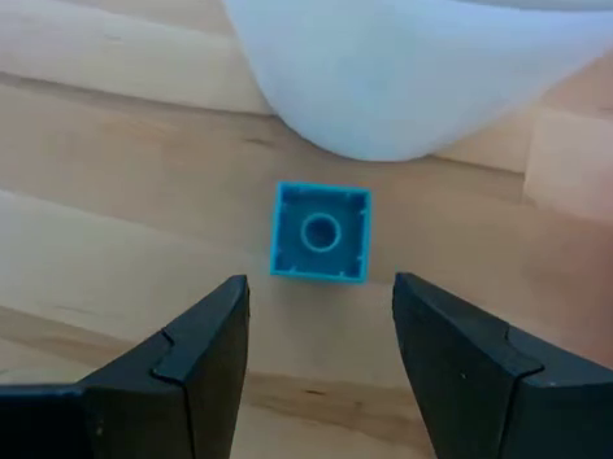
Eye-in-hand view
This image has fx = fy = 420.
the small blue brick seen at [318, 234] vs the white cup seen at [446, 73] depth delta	5.7 cm
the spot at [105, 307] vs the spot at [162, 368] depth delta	9.9 cm
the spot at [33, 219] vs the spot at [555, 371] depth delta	10.4 cm
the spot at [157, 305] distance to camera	16.1 cm
